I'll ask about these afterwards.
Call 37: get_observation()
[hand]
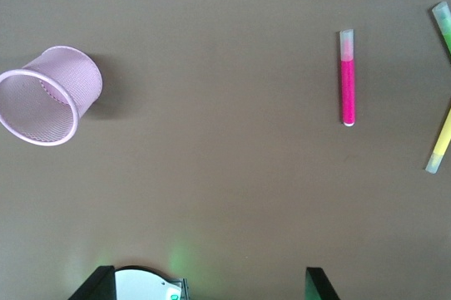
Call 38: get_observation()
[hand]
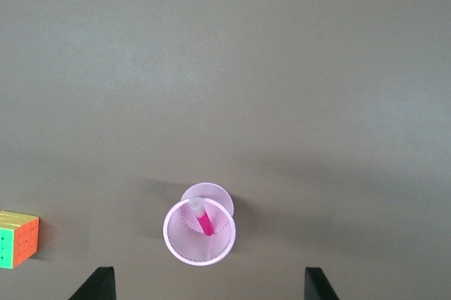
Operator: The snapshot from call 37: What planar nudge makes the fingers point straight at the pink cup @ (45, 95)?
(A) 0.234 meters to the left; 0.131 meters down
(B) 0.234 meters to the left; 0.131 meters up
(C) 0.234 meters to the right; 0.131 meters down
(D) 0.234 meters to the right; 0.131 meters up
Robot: B
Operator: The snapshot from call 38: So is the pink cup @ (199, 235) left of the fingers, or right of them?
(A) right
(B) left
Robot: B
